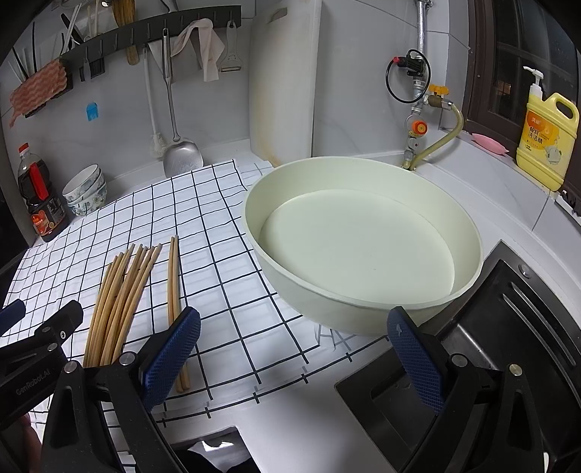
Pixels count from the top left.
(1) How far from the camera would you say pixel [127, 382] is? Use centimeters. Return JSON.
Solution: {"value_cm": 4.9}
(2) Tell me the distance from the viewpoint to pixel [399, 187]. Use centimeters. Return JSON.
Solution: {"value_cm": 35.7}
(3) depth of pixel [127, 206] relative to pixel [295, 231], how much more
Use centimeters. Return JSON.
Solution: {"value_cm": 9.2}
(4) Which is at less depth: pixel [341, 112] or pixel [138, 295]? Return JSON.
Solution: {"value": "pixel [138, 295]"}
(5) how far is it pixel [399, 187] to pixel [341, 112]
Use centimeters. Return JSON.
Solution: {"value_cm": 19.0}
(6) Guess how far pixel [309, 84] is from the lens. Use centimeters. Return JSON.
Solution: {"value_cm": 33.1}
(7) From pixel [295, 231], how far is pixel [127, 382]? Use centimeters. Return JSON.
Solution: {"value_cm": 27.6}
